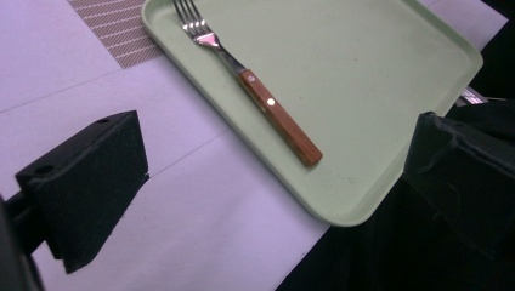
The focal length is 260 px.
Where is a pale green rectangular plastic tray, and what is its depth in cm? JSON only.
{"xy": [362, 63], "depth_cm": 29.8}
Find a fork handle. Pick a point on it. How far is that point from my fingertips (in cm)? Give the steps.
Where the fingertips would meet: at (269, 134), depth ≈ 10.8 cm
Fork handle: at (301, 144), depth ≈ 20.9 cm
Forward = object depth − fingertip depth = 20.9 − 10.8 = 10.1 cm
Right of the fingertips ≈ 3.0 cm
Down from the fingertips ≈ 0.4 cm
Straight-line distance = √(forward² + right² + down²) = √(10.1² + 3.0² + 0.4²) = 10.5 cm
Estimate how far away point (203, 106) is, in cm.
21.6
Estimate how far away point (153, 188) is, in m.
0.17
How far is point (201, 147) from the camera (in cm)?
19.8
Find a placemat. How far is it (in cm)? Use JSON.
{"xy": [112, 16], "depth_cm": 23.5}
